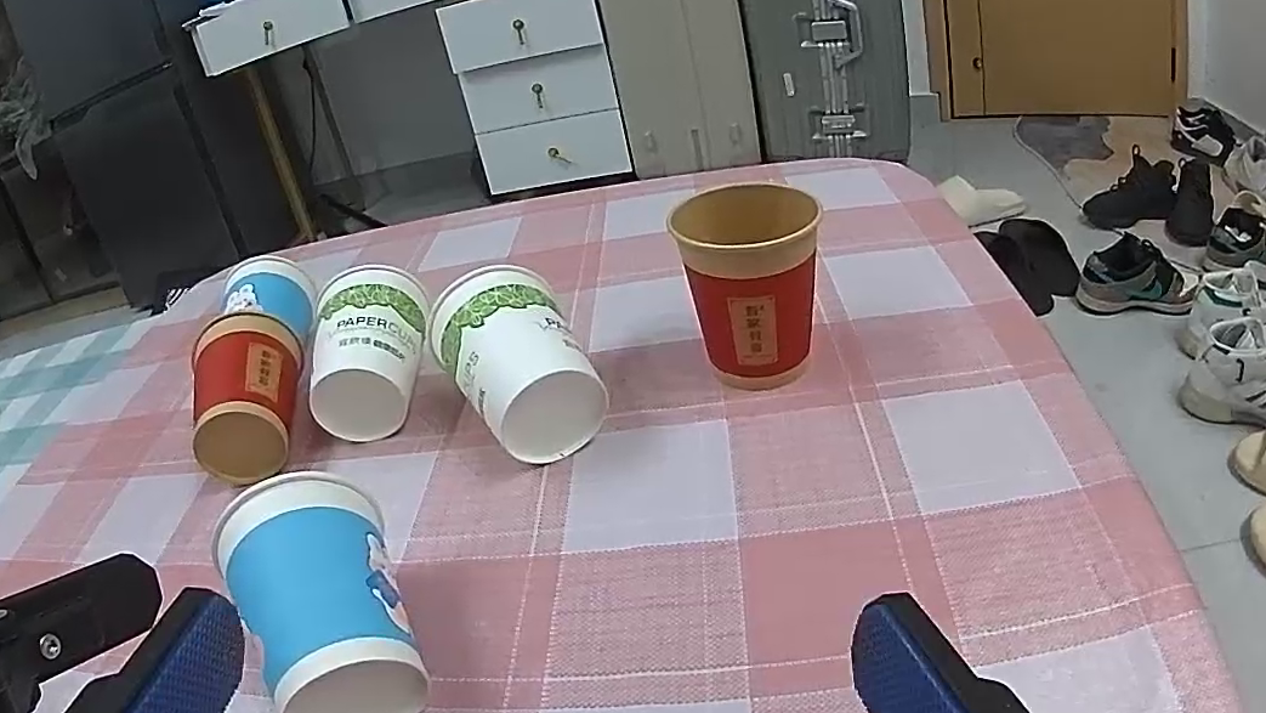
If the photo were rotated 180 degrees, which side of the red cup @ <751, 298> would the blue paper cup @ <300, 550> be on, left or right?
Right
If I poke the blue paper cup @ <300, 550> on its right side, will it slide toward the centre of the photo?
No
